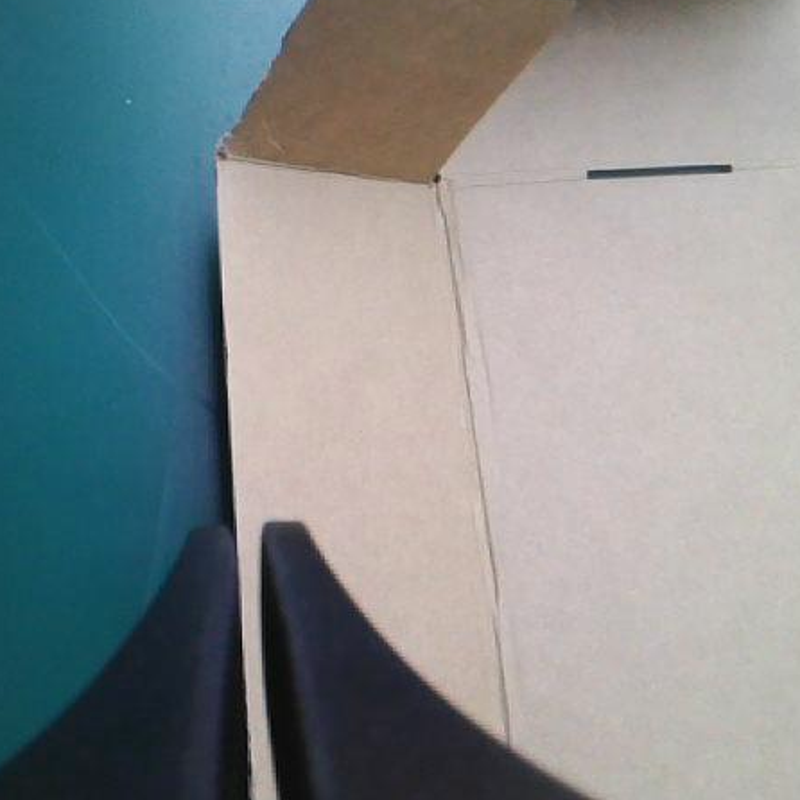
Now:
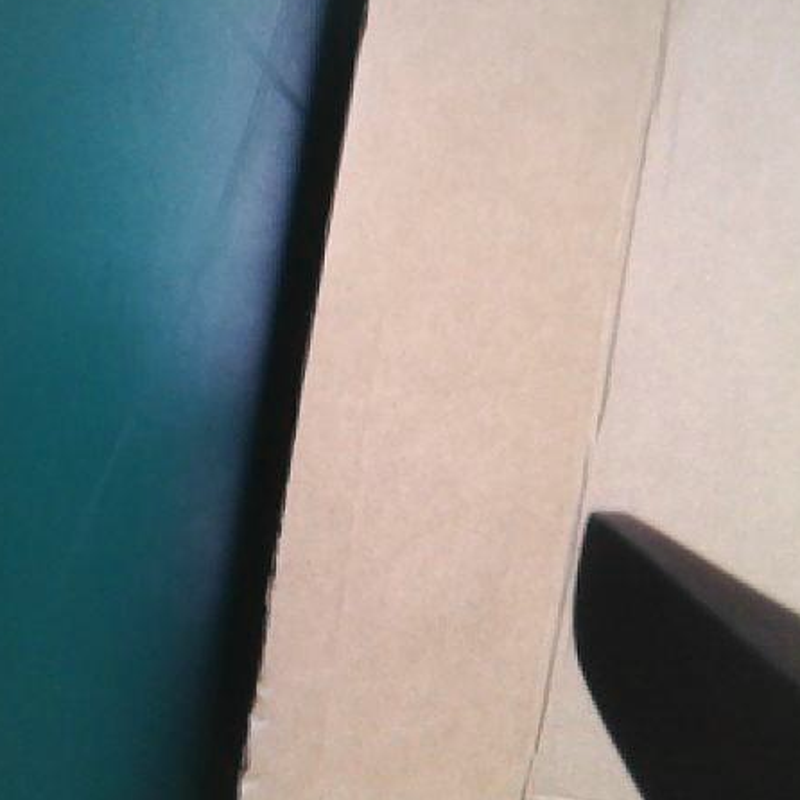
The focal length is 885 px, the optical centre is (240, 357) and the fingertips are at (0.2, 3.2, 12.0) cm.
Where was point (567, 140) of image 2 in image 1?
[401, 389]
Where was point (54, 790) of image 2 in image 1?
out of view
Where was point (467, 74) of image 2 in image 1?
[310, 367]
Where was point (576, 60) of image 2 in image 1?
[394, 335]
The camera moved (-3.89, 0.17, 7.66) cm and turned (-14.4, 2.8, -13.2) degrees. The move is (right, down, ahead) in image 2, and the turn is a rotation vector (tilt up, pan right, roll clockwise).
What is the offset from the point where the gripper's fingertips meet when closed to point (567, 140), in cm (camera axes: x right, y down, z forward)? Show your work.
In image 1: (401, 389)
Lens distortion: small
Corrected for the turn = (401, 389) rotated by (14.4, -2.8, 13.2) degrees = (373, 198)
Parallax in x = 373 - 567 = -194 px
Pixels from centre = 373 - 240 = 133 px
Depth = (focal length * move right - pixels from centre * move ahead) / parallax = (885 * (-3.89) - 133 * 7.66) / (-194) = (-3442.65 - 1018.78) / (-194) = -4461.43 / (-194) = 23.0 cm
Right of the camera = (x - centre x) * depth / focal length = (567 - 240) * 23.0 / 885 = 8.5 cm
Down from the camera = (y - centre y) * depth / focal length = (140 - 357) * 23.0 / 885 = -5.6 cm
From the fingertips = (right, down, depth) - fingertips = (8.5, -5.6, 23.0) - (0.2, 3.2, 12.0) = (8.3, -8.8, 11.0) cm
Is that point where the fingertips would close? no
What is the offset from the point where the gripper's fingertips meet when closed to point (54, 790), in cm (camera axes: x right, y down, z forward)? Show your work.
In image 1: out of view, so can't triangulate
Depth: about 24.0 cm
Right of the camera = (x - centre x) * depth / focal length = (54 - 240) * 24.0 / 885 = -5.0 cm
Down from the camera = (y - centre y) * depth / focal length = (790 - 357) * 24.0 / 885 = 11.7 cm
From the fingertips = (right, down, depth) - fingertips = (-5.0, 11.7, 24.0) - (0.2, 3.2, 12.0) = (-5.2, 8.5, 12.0) cm
Is that point where the fingertips would close? no
